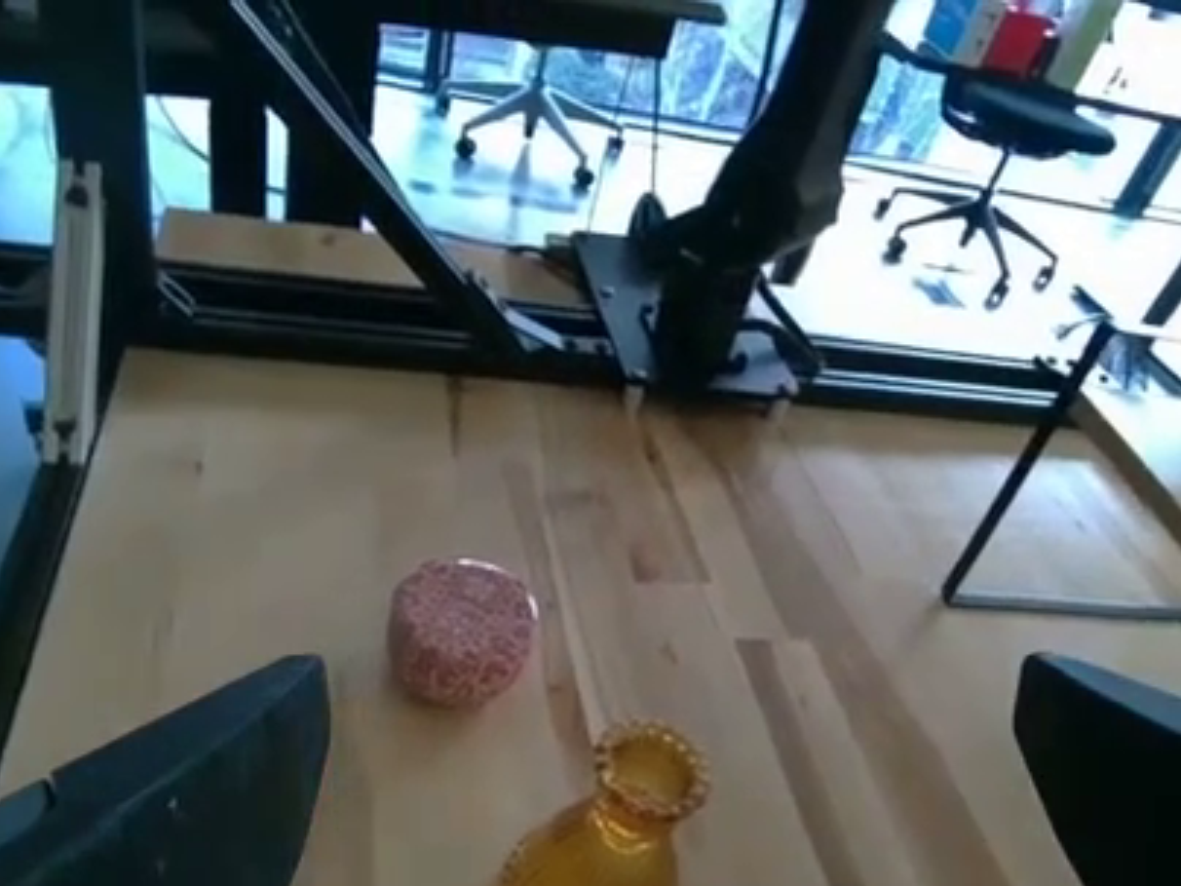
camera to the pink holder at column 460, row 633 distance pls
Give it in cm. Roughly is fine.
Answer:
40 centimetres
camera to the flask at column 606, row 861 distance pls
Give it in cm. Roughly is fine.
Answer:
32 centimetres
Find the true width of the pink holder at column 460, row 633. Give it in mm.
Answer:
62 millimetres
